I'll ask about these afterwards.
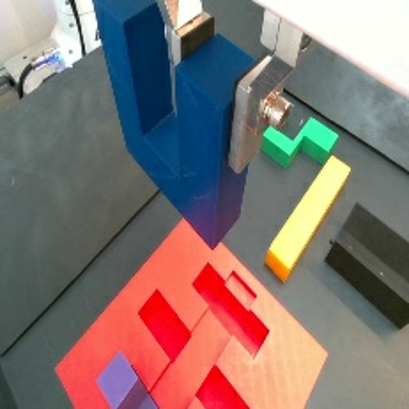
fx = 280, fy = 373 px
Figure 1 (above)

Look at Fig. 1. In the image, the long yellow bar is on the right.
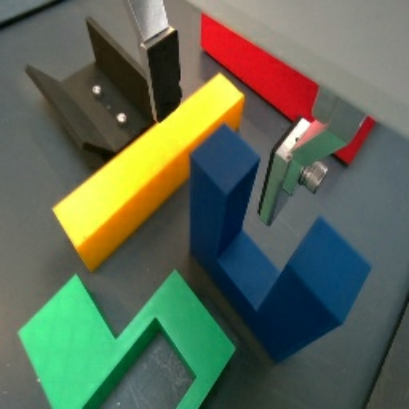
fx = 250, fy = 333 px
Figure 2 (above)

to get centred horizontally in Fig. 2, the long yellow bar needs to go right.
